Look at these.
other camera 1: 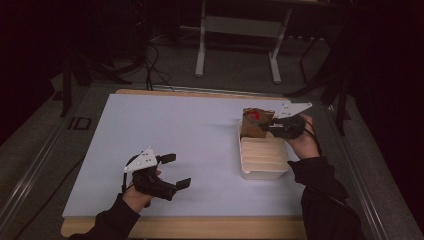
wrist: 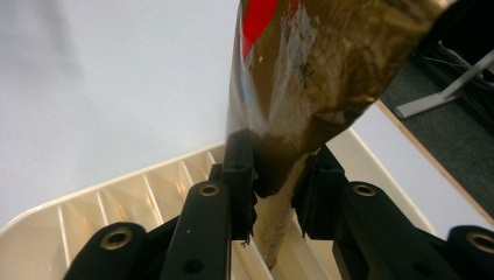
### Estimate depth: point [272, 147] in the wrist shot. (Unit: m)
0.075 metres

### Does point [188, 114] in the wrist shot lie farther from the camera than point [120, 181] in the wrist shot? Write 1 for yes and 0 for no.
1

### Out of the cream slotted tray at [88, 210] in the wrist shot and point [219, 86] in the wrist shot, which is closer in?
The cream slotted tray at [88, 210] in the wrist shot

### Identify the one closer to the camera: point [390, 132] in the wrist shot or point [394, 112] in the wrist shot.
Point [390, 132] in the wrist shot

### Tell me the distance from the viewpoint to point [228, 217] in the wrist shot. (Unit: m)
0.064 metres

